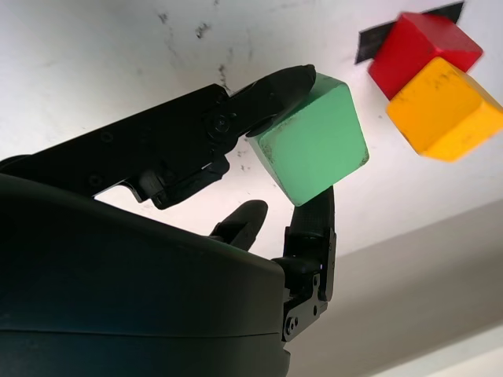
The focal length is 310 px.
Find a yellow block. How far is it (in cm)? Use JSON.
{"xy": [442, 111], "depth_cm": 19.1}
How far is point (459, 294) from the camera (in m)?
0.711
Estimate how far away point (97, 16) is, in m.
0.164
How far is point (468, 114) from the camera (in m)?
0.180
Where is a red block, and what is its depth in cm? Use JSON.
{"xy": [420, 37], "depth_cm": 20.3}
